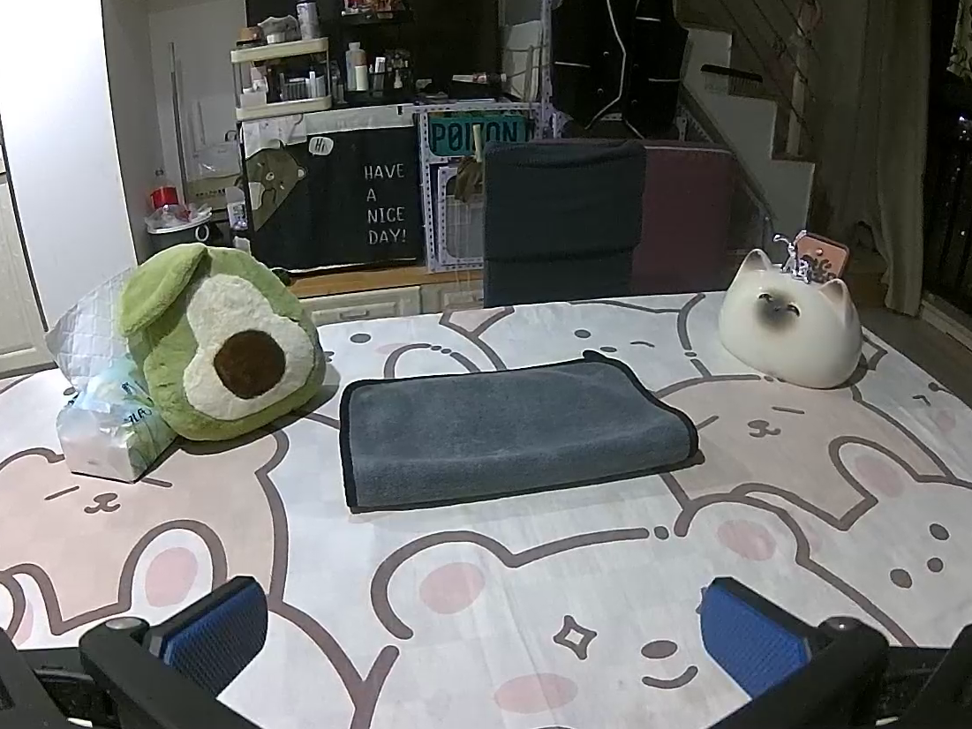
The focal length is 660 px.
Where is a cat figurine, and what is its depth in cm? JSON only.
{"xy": [790, 331], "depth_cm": 65.5}
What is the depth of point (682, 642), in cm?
40.6
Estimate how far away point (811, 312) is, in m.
0.64
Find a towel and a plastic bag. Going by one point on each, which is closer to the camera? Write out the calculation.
Towel: pixel (516, 435), depth ≈ 58.4 cm
Plastic bag: pixel (106, 404), depth ≈ 52.0 cm
Depths: 52.0 < 58.4
Answer: plastic bag
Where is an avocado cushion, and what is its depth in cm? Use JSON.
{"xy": [218, 356], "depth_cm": 56.0}
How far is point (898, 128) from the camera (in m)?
2.43
